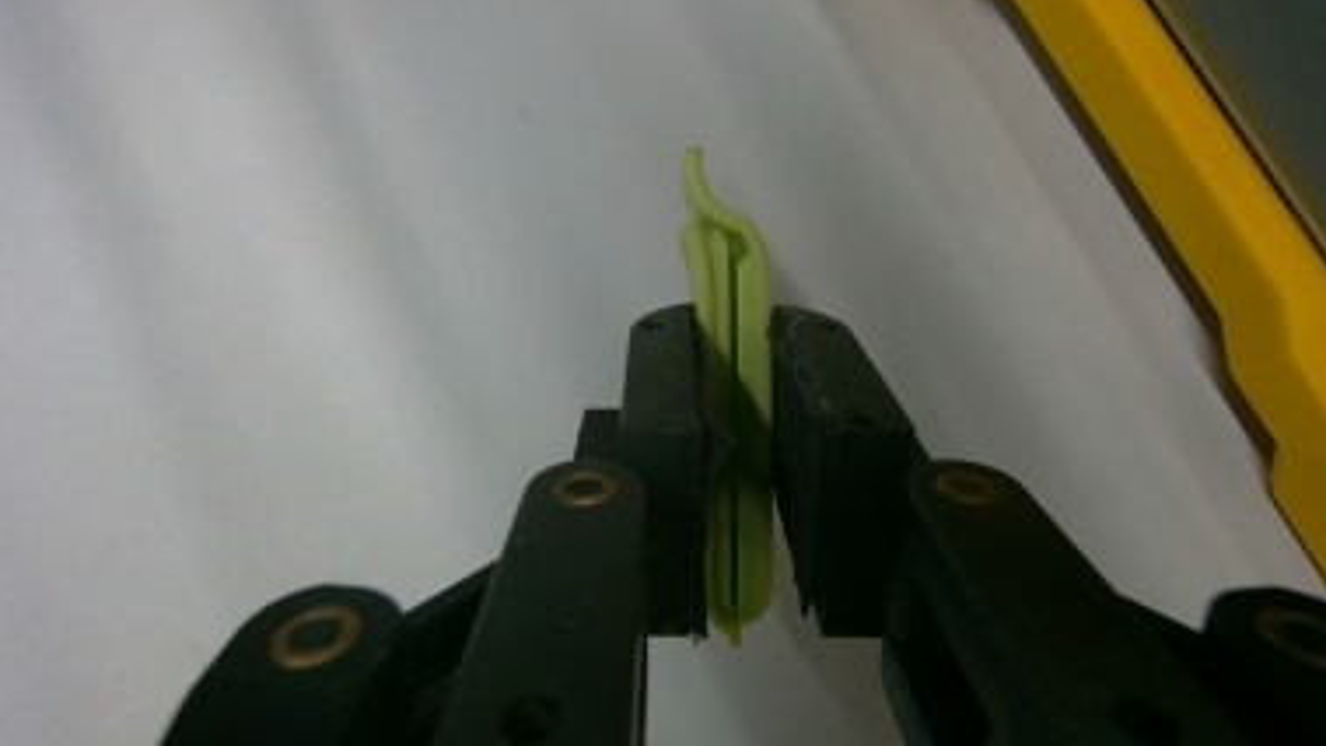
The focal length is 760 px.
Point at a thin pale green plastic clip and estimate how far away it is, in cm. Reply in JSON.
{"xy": [718, 239], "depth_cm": 8.7}
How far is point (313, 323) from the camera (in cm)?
14.4
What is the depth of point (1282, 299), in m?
0.127
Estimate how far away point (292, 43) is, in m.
0.157
